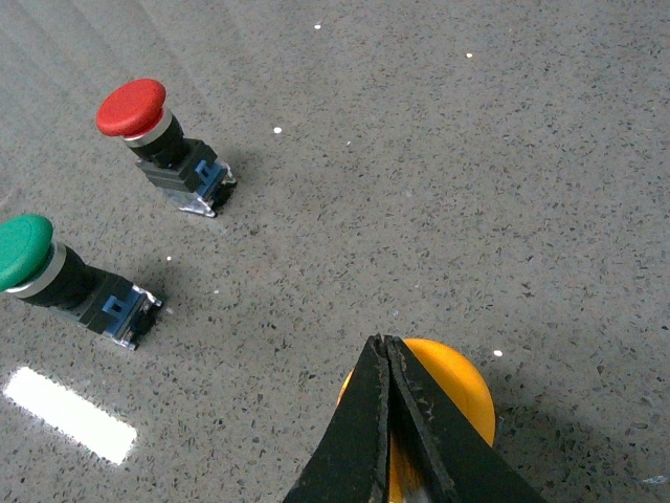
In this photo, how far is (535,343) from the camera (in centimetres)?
17.1

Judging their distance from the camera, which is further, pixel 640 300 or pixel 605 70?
pixel 605 70

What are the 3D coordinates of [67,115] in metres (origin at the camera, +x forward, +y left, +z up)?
(0.389, 0.252, 0.132)

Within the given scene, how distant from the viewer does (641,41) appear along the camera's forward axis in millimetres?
235

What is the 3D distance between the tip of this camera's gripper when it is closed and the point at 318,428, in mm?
95

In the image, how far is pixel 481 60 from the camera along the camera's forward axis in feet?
0.870

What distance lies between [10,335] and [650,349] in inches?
13.41

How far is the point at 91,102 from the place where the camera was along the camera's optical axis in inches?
15.28

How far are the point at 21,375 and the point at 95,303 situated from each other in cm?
9.4

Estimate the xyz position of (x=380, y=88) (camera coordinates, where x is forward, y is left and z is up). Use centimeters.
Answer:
(27.9, -3.0, 11.3)

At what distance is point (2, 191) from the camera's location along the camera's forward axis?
350 mm

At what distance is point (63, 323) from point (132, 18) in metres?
0.380

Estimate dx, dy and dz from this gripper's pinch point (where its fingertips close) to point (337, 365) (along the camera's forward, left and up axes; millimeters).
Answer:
(91, 7, -27)

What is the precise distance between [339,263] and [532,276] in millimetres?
92

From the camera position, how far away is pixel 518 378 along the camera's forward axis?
16.6 centimetres

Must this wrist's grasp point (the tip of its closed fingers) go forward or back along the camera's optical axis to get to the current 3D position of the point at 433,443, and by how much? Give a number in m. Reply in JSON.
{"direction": "back", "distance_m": 0.035}

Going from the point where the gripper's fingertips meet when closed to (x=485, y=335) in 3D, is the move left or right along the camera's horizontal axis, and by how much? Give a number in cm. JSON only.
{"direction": "right", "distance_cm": 5.6}

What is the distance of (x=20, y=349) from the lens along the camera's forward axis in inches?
9.90

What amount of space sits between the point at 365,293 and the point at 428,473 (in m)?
0.142

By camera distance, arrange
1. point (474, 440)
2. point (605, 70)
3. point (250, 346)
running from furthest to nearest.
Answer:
point (605, 70) → point (250, 346) → point (474, 440)

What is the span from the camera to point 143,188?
297 mm

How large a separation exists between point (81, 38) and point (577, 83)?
52.0cm

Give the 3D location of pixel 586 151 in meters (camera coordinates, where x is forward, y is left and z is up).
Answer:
(0.209, -0.127, 0.053)

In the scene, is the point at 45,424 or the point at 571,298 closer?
the point at 571,298

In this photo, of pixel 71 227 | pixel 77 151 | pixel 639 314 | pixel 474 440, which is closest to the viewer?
pixel 474 440

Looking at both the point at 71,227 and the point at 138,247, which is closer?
the point at 138,247

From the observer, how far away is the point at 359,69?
297 mm
